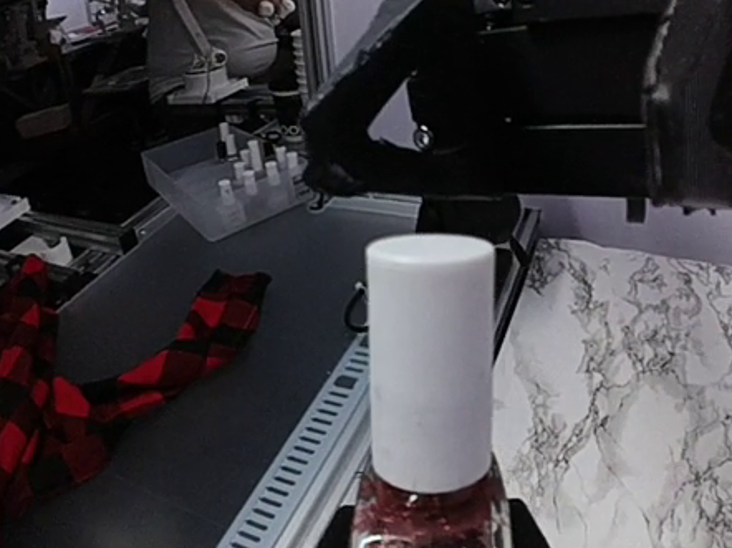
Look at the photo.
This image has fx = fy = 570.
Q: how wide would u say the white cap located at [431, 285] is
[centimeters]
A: 1.4 cm
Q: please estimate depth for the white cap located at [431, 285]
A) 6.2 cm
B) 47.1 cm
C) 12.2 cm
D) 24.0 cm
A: A
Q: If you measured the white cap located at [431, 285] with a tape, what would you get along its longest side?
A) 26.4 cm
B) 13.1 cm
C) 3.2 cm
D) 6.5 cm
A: C
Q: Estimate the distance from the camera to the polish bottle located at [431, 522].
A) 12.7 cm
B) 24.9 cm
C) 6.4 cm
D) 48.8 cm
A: C
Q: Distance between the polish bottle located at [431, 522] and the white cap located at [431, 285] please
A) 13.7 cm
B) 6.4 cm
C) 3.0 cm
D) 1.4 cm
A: C
